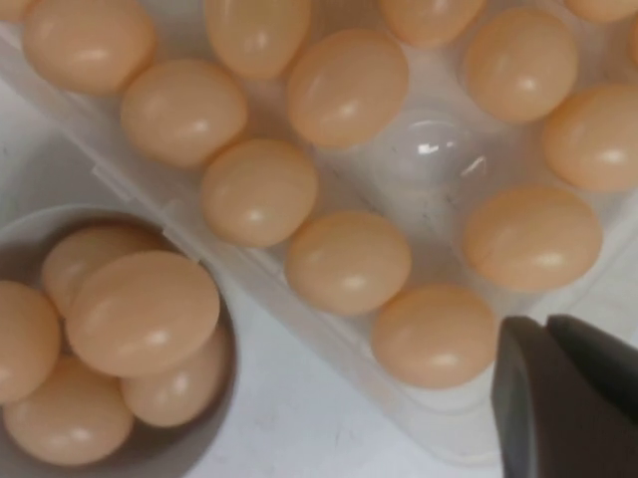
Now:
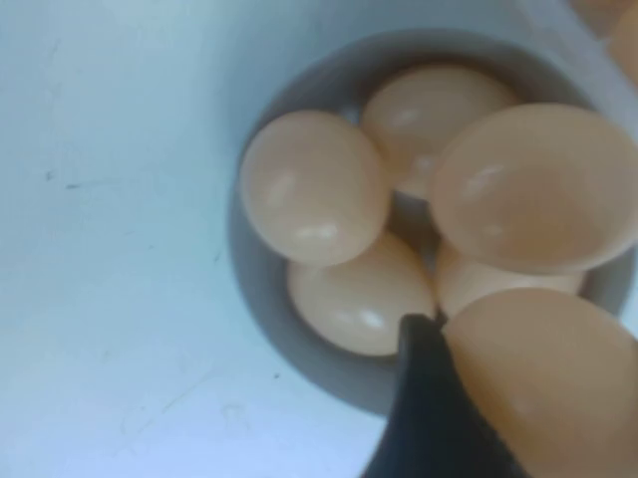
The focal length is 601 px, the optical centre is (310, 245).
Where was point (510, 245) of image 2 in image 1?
[125, 353]
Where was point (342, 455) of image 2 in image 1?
out of view
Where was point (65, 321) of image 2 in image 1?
out of view
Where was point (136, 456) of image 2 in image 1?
out of view
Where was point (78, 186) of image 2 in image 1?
out of view
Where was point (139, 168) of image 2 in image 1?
out of view
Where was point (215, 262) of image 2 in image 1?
out of view
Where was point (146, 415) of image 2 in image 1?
out of view
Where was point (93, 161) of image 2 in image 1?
out of view
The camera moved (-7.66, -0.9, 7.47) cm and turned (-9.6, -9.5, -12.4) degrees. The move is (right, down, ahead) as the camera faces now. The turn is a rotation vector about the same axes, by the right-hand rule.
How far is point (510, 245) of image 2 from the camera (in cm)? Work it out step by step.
Same point in image 1: (125, 353)
Lens distortion: small
Corrected for the turn = (125, 353) rotated by (9.6, 9.5, 12.4) degrees = (223, 220)
Parallax in x = 223 - 510 = -287 px
Pixels from centre = 223 - 310 = -87 px
Depth = (focal length * move right - pixels from centre * move ahead) / parallax = (601 * (-7.66) - (-87) * 7.47) / (-287) = (-4603.66 - (-649.89)) / (-287) = -3953.77 / (-287) = 13.8 cm
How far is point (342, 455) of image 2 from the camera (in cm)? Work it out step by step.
Same point in image 1: out of view, so can't triangulate
Depth: about 25.0 cm
